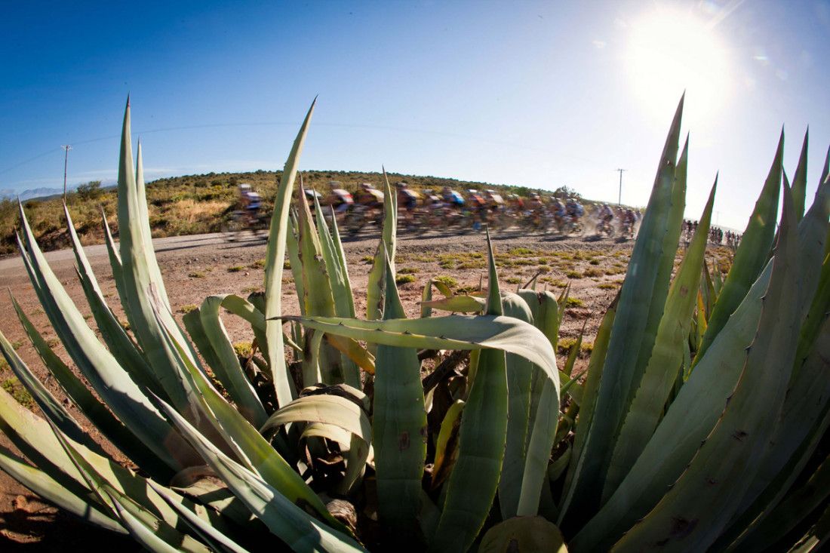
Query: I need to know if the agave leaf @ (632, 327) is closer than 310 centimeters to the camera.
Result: yes
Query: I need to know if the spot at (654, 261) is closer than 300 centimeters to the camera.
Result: yes
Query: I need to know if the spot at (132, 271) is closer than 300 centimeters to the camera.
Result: yes
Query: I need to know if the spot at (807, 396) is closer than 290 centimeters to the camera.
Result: yes
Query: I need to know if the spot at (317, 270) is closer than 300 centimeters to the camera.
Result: yes
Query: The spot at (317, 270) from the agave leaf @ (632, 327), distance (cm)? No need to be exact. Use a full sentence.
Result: Going straight from the spot at (317, 270) to the agave leaf @ (632, 327) covers 87 centimeters.
